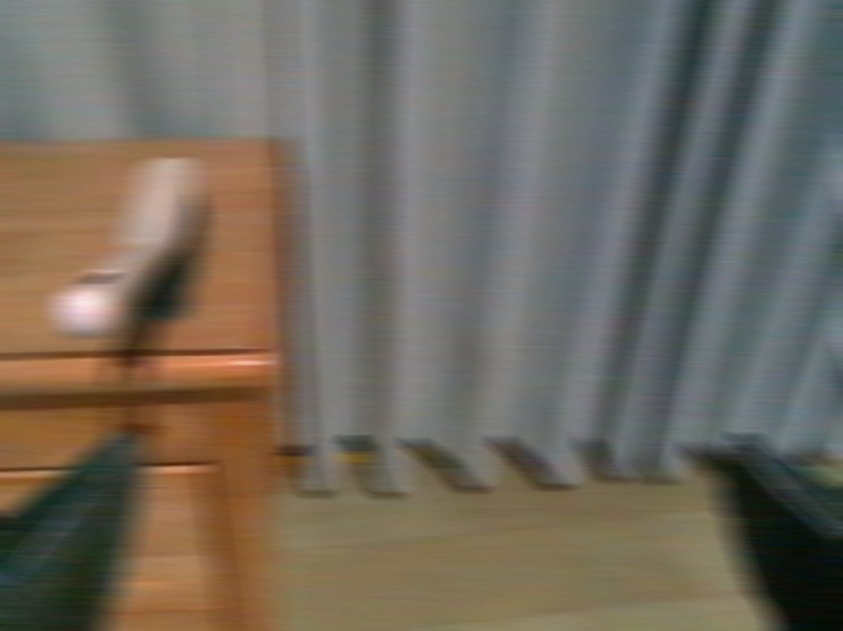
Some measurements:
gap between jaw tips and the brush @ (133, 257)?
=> 34 cm.
